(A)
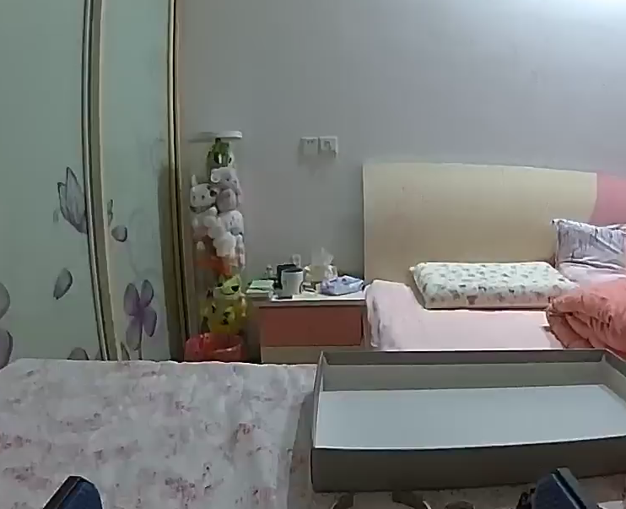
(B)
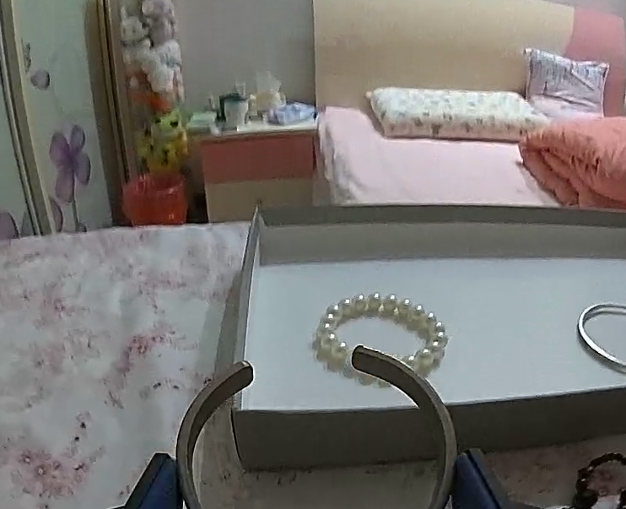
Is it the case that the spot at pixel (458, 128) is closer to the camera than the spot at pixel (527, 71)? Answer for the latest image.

Yep.

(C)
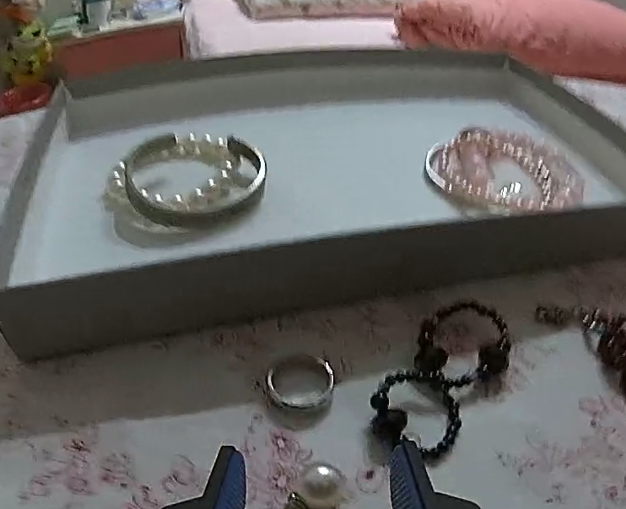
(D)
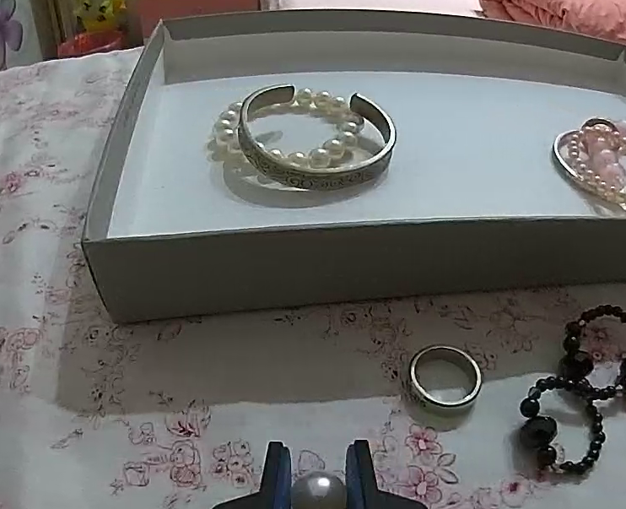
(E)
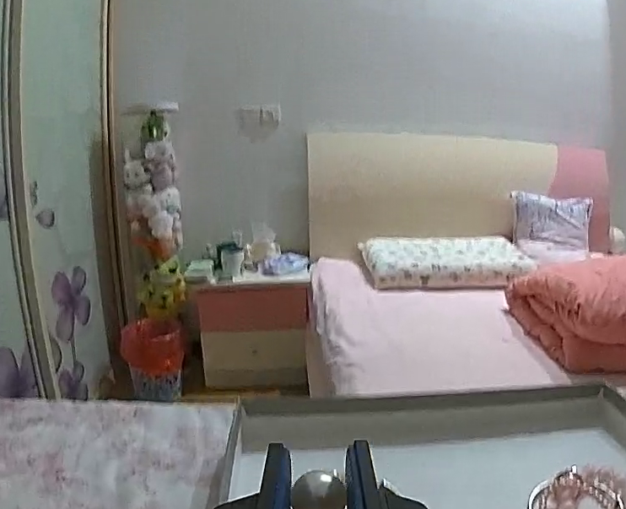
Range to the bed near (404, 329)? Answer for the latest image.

Around 1.50 meters.

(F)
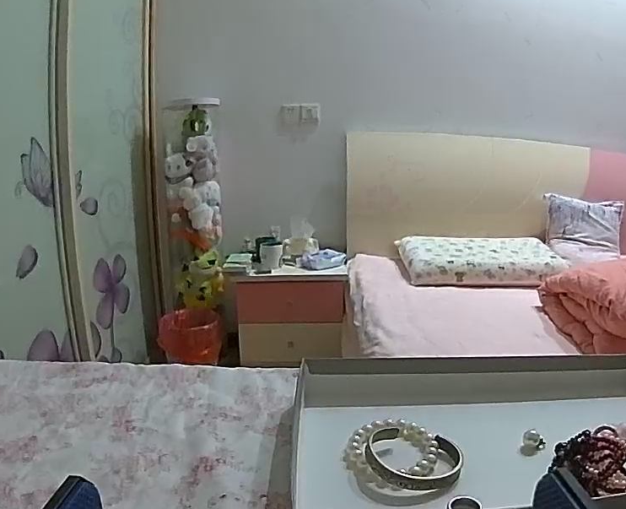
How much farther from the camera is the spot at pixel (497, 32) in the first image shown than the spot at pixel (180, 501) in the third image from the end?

2.20 meters.

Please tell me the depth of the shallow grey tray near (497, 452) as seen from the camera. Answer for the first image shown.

Around 0.32 meters.

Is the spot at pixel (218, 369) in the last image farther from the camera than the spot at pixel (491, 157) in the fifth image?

Nope.

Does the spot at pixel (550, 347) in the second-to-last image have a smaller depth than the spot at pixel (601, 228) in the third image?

Nope.

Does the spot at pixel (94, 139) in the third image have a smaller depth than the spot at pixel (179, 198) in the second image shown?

Yep.

